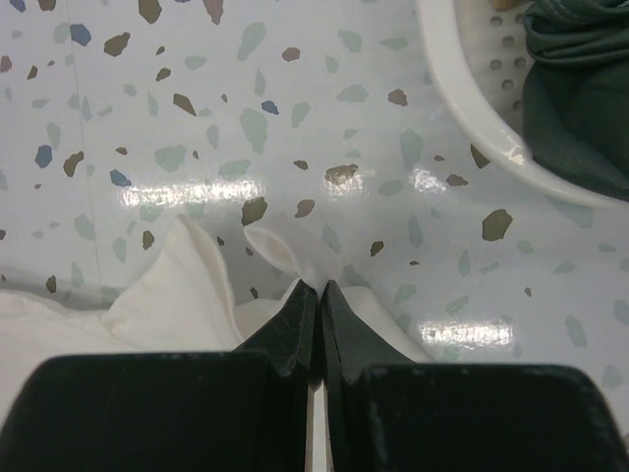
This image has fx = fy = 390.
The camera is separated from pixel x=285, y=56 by 22.0 centimetres.
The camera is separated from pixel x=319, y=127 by 22.2 centimetres.
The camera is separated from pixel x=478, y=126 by 12.7 centimetres.
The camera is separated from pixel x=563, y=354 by 21.7 centimetres.
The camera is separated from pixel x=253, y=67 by 22.4 centimetres.
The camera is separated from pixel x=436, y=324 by 22.6 centimetres.
